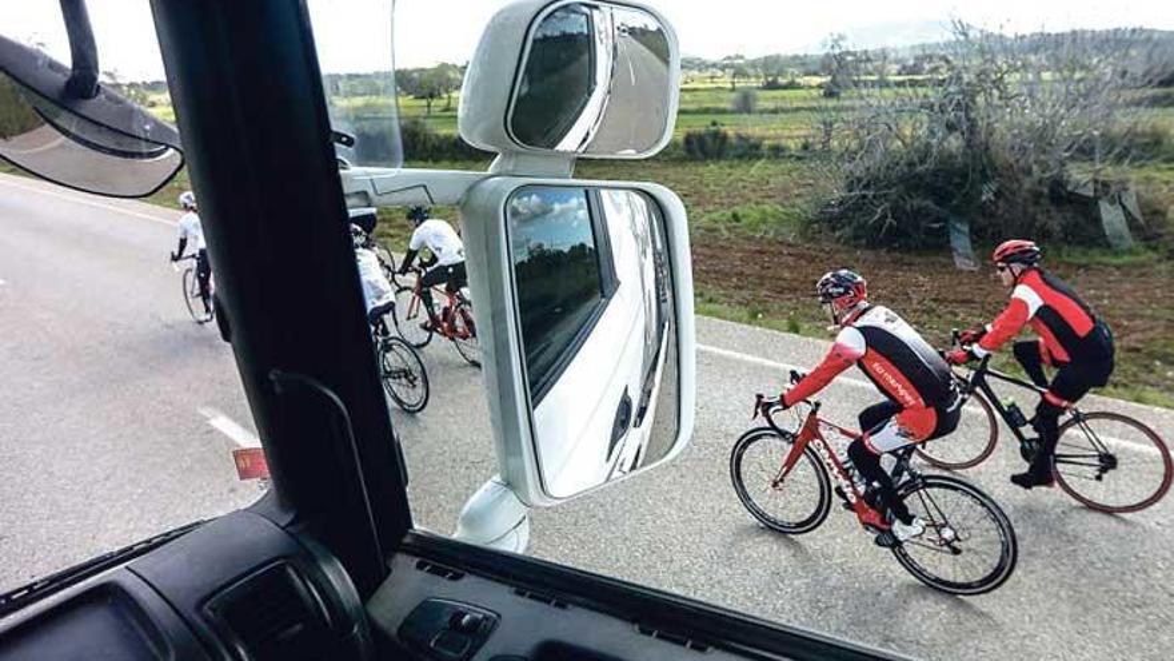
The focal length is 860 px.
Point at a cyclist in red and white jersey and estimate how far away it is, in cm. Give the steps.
Position in the image: (894, 378)
Edge pixels: (851, 271), (923, 530)
Size in the image = sqrt((923 - 851)**2 + (530 - 271)**2) = 269 px
Actual size ~ 137.0 cm
Depth = focal length * actual size / size in the image = 860 * 137.0 / 269 = 438.0 cm
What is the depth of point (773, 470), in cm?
488.5
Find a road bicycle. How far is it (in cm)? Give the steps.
Position in the image: (807, 501)
Edge pixels: (735, 445), (1015, 562)
Size in the image = sqrt((1015 - 735)**2 + (562 - 445)**2) = 303 px
Actual size ~ 159.7 cm
Depth = focal length * actual size / size in the image = 860 * 159.7 / 303 = 453.3 cm
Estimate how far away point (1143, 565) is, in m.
4.022
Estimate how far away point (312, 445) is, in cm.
203.2
